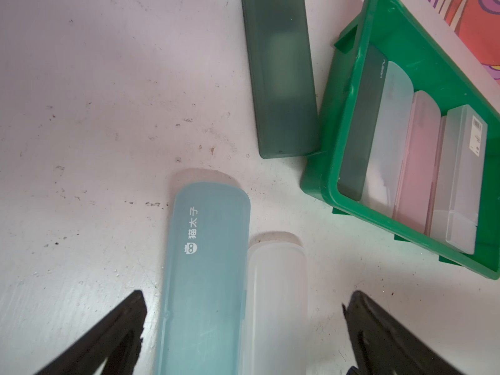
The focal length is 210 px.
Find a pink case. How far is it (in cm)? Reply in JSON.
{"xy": [412, 201], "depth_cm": 30.5}
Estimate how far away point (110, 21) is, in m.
0.18
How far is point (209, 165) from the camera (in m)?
0.21
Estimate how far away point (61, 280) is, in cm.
16.2
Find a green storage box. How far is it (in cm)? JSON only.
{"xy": [385, 25], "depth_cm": 26.5}
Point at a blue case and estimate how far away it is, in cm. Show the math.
Pixel: (208, 238)
Opposite edges: (164, 276), (243, 284)
Apparent span = √((243 − 164)² + (284 − 276)²) = 79 px
Physical span ≈ 7.4 cm
Distance from the camera = focal length × physical span ÷ apparent span = 210 × 7.4 ÷ 79 = 19.7 cm
